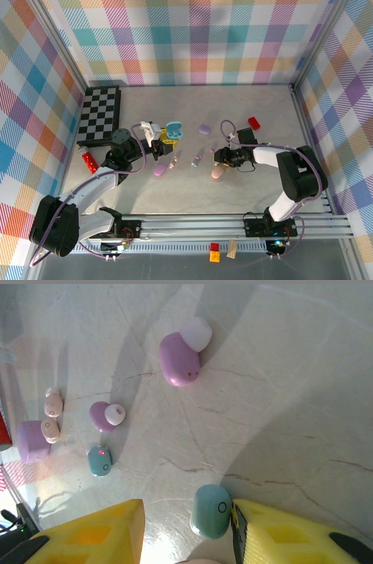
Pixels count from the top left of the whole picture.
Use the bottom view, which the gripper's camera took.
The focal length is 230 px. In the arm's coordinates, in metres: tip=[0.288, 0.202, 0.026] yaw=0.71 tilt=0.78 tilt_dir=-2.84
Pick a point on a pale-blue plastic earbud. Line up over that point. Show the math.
Pale-blue plastic earbud: pixel (211, 511)
Where the gripper would land: (194, 506)
Gap right in the image ≈ 0.007 m
Gap up in the image ≈ 0.001 m
Image right, in the arm's axes = (cos(yaw), sin(yaw)) = (cos(0.71), sin(0.71)) = (0.758, 0.652)
Image up, in the arm's axes = (-sin(yaw), cos(yaw)) = (-0.652, 0.758)
Move = gap right × image right + gap up × image up = 0.007 × (0.758, 0.652) + 0.001 × (-0.652, 0.758) = (0.005, 0.005) m
Goal = tip + move = (0.288, 0.202) + (0.005, 0.005) = (0.293, 0.207) m
Length of the move = √(0.005² + 0.005²) = 0.007 m
Already lined up (within 0.02 m)? 0.007 < 0.02, so yes
